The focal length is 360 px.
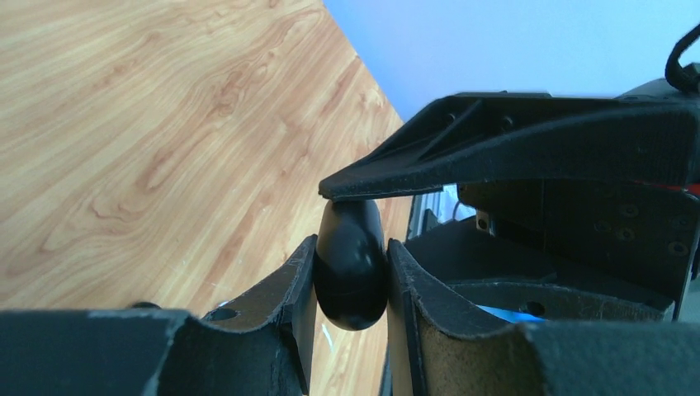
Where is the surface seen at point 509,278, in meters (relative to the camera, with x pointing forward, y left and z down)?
(0.145, -0.062, 0.031)

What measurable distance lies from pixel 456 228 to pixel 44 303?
0.843 feet

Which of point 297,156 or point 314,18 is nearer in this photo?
point 297,156

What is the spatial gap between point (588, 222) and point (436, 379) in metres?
0.115

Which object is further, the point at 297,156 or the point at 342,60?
the point at 342,60

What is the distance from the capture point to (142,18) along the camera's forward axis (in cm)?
34.6

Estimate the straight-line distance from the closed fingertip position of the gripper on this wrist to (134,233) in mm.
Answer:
216

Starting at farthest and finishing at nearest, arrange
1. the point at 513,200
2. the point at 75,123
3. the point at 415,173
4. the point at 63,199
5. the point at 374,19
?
the point at 374,19, the point at 75,123, the point at 63,199, the point at 513,200, the point at 415,173

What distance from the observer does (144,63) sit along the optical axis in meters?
0.333

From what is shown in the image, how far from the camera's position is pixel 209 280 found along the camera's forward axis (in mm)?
316

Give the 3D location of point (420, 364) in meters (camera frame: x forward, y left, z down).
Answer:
(0.067, -0.012, 0.031)

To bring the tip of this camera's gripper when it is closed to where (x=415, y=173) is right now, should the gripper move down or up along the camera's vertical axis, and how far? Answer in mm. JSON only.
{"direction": "up", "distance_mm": 28}

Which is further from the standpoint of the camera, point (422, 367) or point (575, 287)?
point (575, 287)

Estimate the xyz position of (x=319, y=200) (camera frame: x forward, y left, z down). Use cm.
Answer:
(48.1, 4.9, -0.2)

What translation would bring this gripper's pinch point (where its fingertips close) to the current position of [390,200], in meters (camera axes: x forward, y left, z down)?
(0.495, -0.063, -0.019)

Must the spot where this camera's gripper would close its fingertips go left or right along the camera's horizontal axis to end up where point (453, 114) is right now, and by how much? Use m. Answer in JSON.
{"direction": "right", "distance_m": 0.046}

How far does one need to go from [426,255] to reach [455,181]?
5.4 cm

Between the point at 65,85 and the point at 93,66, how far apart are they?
0.032 m

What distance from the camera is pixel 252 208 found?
382 mm

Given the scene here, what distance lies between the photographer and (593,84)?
2.375 feet

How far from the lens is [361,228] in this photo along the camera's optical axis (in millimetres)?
124

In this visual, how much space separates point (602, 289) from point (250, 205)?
32.4cm

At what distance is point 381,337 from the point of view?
19.39 inches

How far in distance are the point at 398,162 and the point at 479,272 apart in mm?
58

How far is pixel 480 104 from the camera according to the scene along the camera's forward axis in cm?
15.1

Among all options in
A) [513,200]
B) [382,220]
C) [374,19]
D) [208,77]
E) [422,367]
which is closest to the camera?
[422,367]

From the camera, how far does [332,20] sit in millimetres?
696
